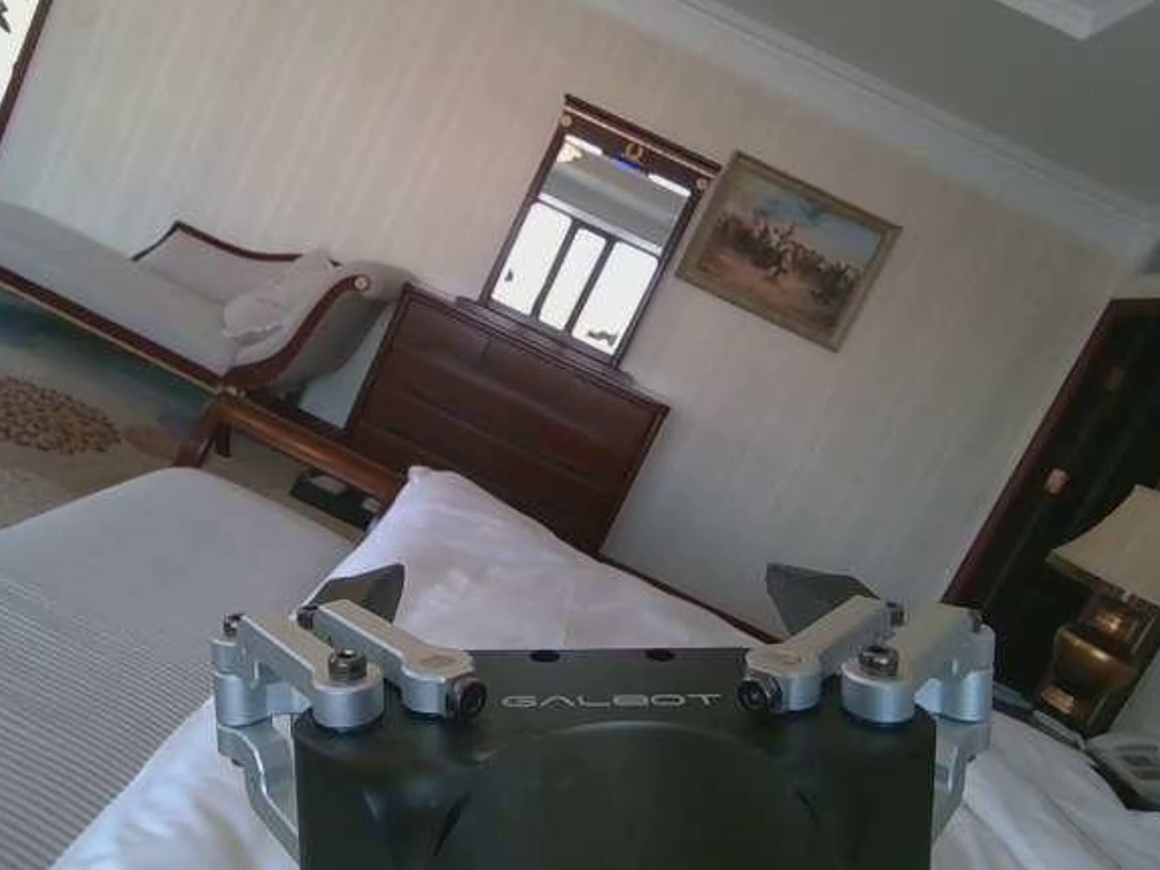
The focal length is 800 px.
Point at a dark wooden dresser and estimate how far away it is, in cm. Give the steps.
Position in the image: (467, 392)
Edge pixels: (375, 361), (637, 473)
Apparent size = √((637 - 375)² + (473 - 361)²) = 285 px
Real size ≈ 110.1 cm
Depth = focal length · real size / apparent size = 800 · 110.1 / 285 = 309.1 cm
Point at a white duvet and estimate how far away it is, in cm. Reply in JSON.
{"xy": [493, 584], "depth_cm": 124.7}
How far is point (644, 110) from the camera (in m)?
3.363
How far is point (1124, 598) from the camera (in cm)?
219.0
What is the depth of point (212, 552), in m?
1.306
